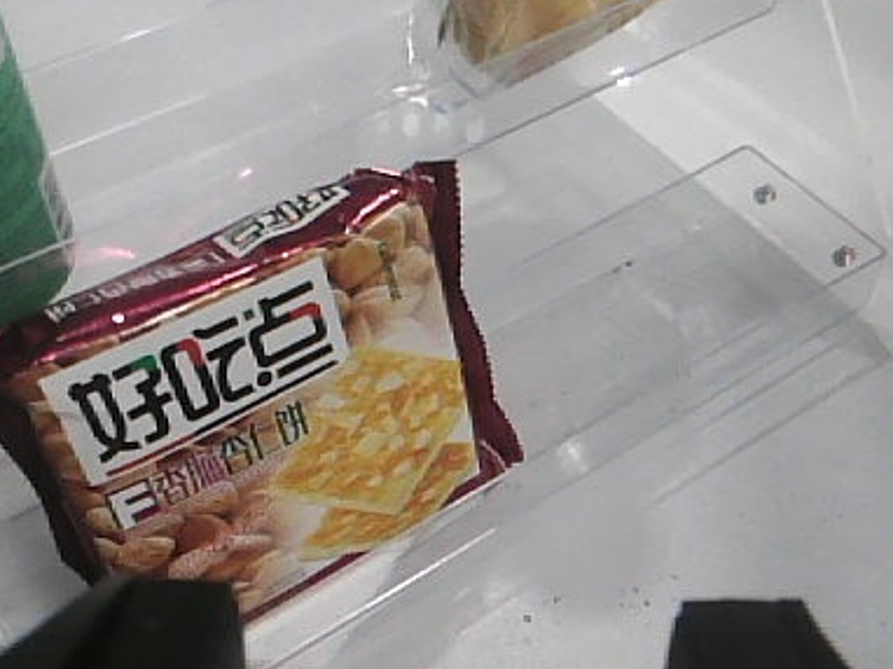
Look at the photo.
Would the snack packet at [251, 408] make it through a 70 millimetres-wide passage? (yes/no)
No.
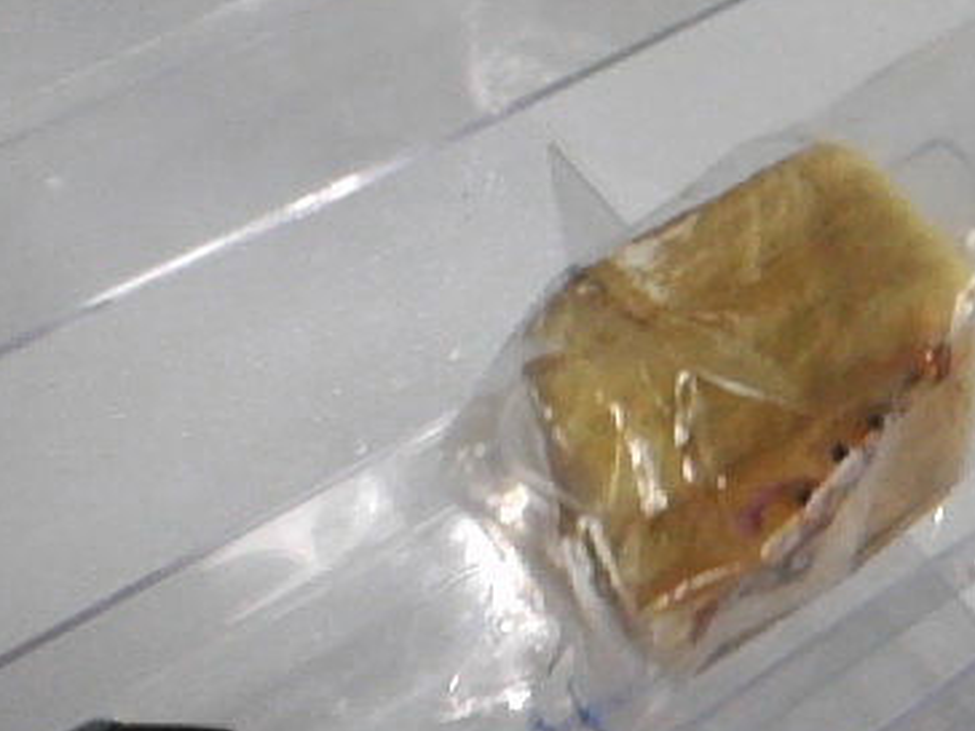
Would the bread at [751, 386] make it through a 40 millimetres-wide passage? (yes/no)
No.
